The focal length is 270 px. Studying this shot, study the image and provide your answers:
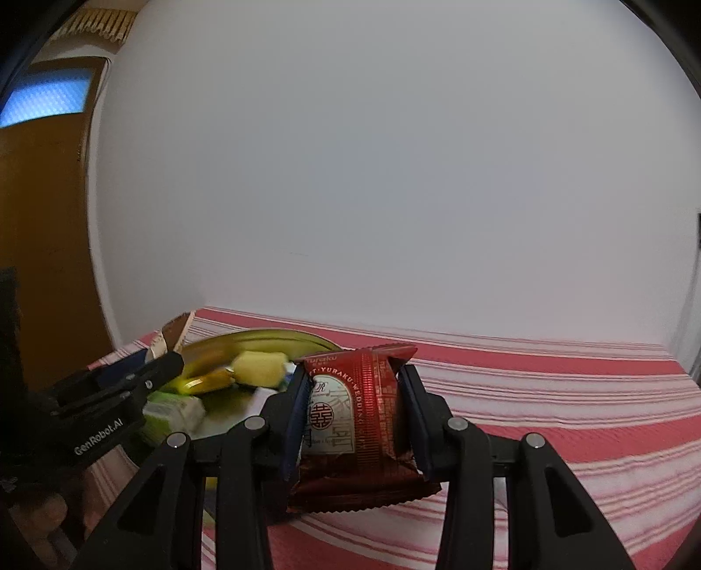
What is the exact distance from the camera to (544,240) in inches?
12.67

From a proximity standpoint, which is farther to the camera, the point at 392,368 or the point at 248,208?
the point at 248,208

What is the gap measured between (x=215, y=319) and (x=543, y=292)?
2.018 ft

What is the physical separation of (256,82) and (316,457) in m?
0.576

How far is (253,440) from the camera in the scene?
65mm

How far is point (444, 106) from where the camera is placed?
302 millimetres

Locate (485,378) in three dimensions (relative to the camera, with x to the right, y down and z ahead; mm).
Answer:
(153, 93, 282)

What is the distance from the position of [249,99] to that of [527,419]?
0.647 metres

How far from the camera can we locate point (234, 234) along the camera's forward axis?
51.5 centimetres

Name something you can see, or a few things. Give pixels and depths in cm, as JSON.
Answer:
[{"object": "striped cloth", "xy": [548, 395], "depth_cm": 23.0}]

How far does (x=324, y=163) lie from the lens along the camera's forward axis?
15.71 inches

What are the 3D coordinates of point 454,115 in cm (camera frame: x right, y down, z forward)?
(14.3, -26.1, 30.4)

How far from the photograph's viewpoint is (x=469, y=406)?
9.54 inches

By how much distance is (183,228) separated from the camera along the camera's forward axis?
1.861ft

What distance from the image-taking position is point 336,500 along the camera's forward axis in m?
0.072

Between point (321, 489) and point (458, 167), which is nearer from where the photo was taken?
point (321, 489)

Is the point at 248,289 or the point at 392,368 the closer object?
the point at 392,368

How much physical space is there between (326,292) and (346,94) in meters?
0.341
